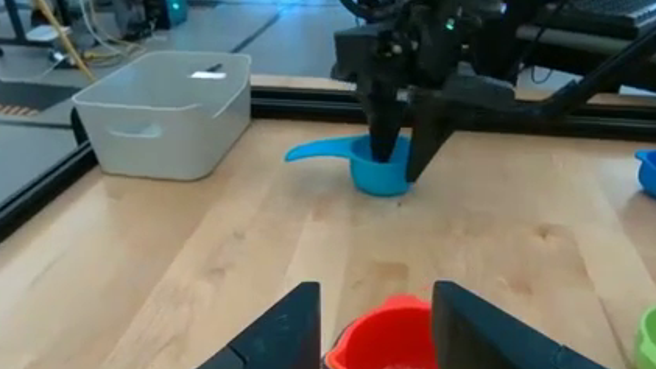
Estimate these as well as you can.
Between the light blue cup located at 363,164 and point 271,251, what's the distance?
Somewhere around 12.8cm.
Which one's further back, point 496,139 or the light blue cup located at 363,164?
point 496,139
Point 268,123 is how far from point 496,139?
It's about 28.6cm.
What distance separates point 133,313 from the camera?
Approximately 35.5cm.
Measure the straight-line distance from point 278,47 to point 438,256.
372.2cm
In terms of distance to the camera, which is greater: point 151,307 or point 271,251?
My answer is point 271,251.
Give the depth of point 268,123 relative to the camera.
66.6cm or so.
